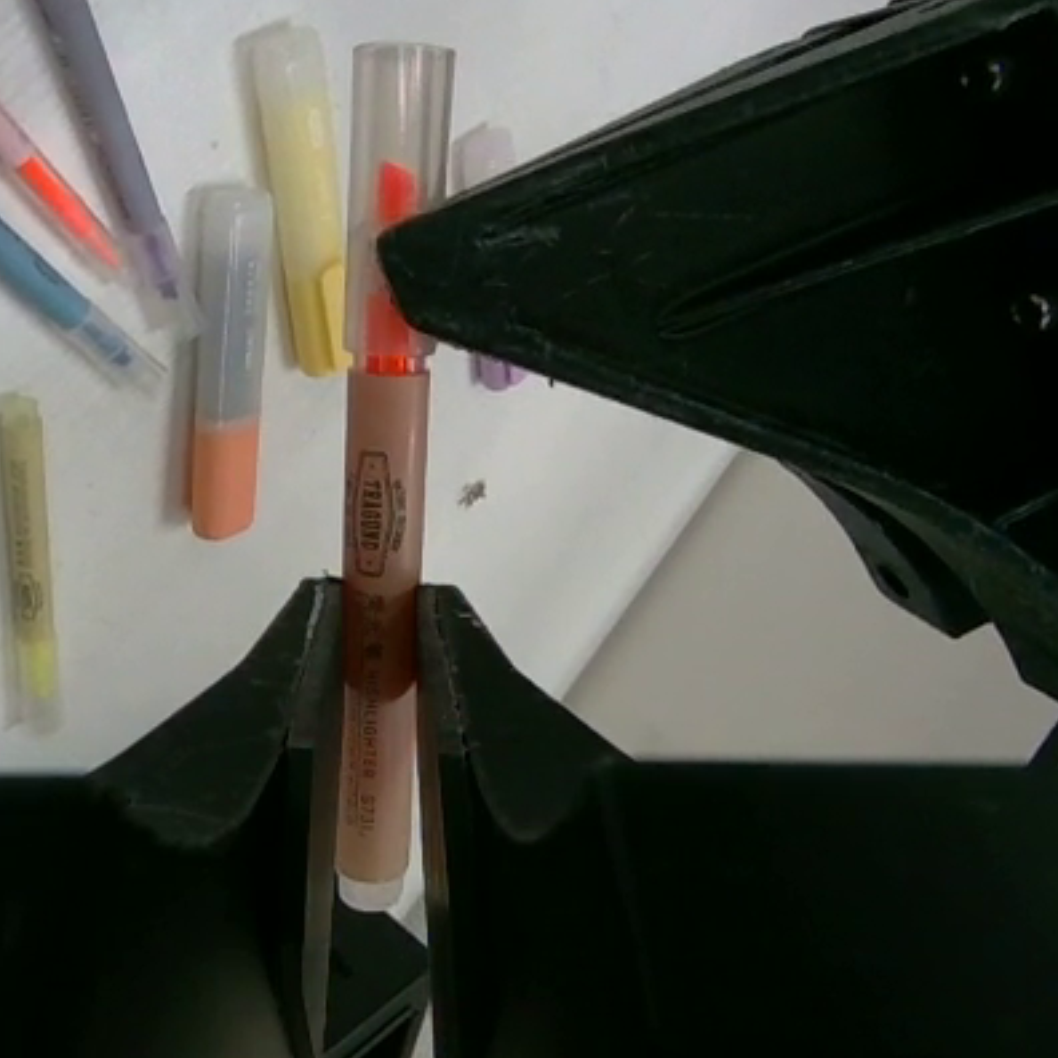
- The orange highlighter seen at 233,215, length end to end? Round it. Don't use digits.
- Twelve centimetres
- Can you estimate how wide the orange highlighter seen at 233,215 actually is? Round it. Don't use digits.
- Two centimetres
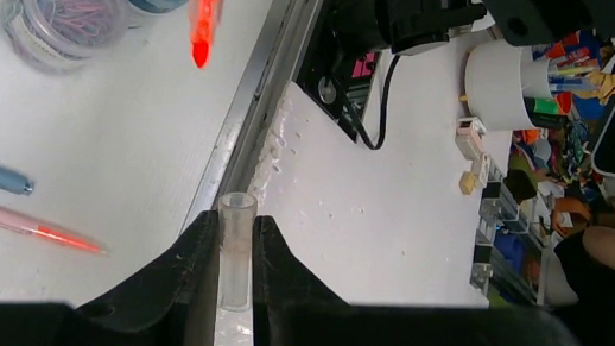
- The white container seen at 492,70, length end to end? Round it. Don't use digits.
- Fourteen centimetres
